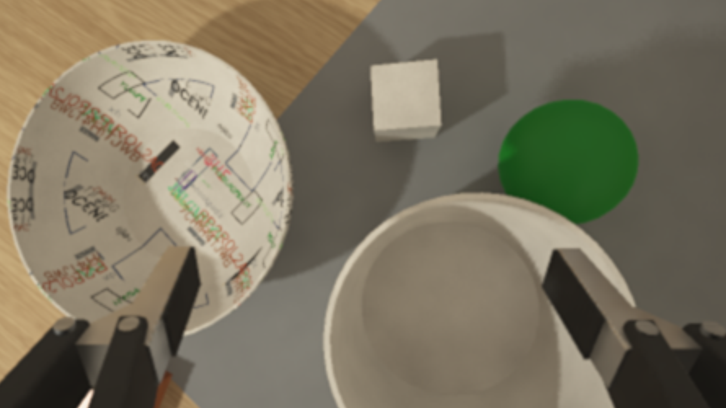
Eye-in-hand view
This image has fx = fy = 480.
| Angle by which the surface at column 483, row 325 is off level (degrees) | 0° |
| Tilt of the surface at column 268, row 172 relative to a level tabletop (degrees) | 45° |
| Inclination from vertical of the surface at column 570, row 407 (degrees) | 3° |
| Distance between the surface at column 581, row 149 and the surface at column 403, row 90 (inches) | 3.2 in |
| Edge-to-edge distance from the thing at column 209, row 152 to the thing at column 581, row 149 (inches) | 3.8 in |
